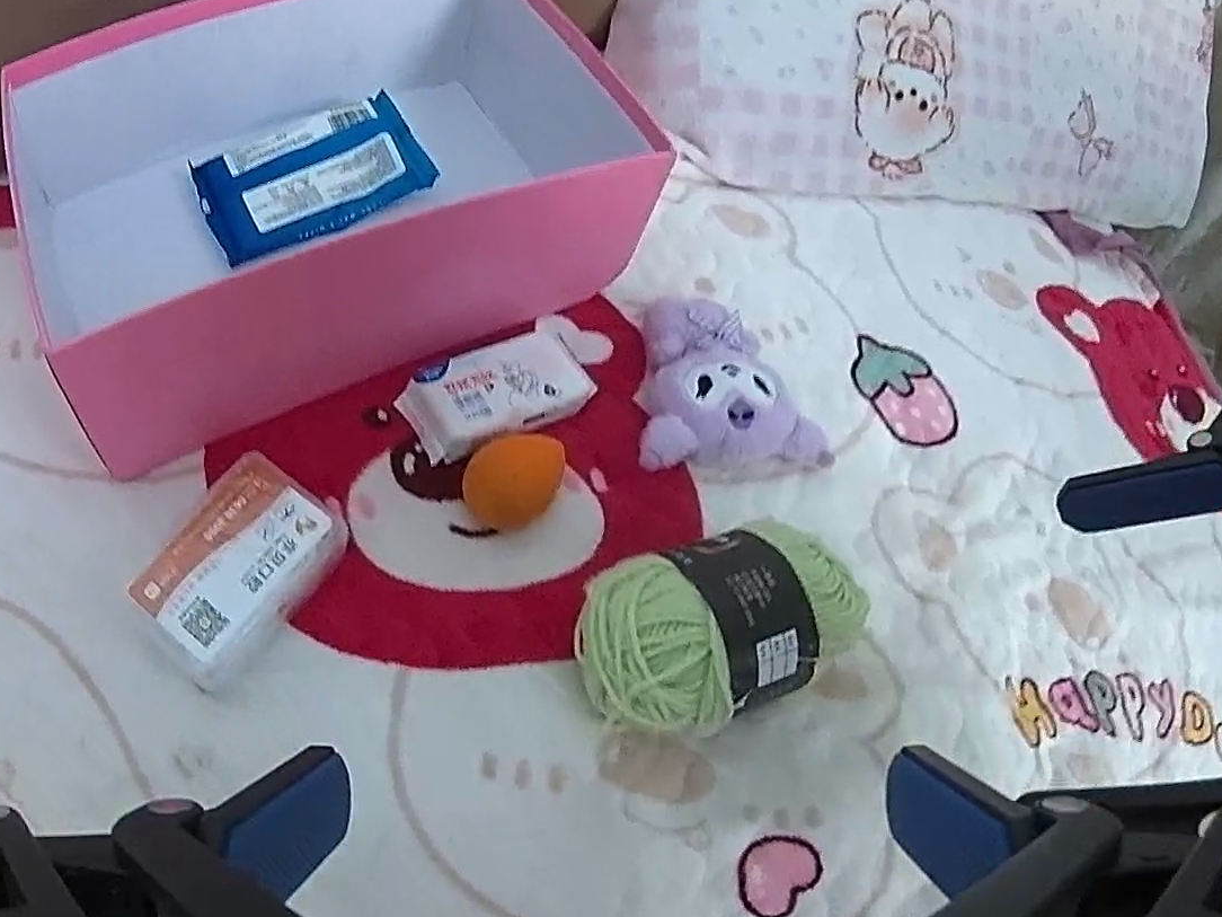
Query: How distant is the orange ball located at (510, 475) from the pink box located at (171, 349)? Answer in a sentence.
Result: The real-world distance between the pink box located at (171, 349) and the orange ball located at (510, 475) is approximately 0.151 m.
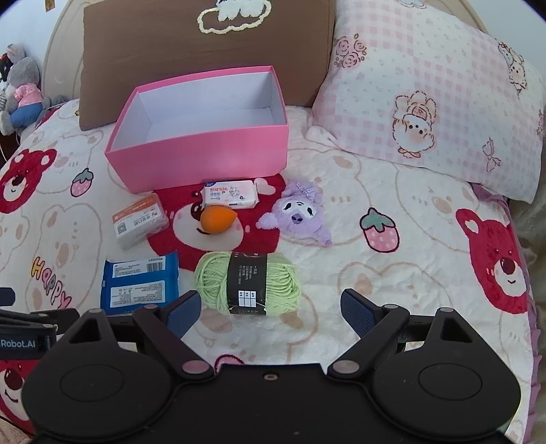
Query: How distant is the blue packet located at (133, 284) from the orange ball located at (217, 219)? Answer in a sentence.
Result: The real-world distance between the orange ball located at (217, 219) and the blue packet located at (133, 284) is approximately 0.145 m.
